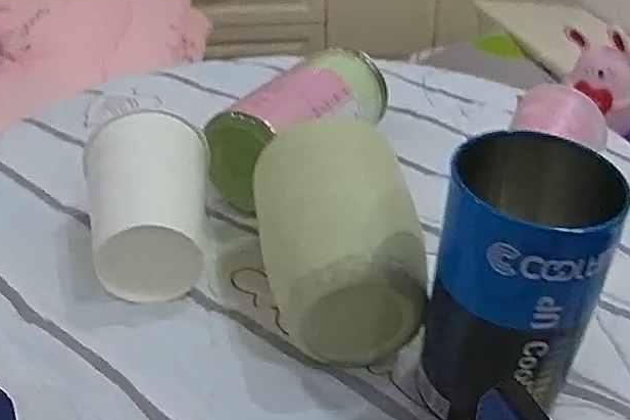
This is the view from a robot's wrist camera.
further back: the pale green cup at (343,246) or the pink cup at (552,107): pink cup
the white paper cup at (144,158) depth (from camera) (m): 0.309
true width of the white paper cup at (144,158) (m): 0.056
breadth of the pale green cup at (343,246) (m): 0.068
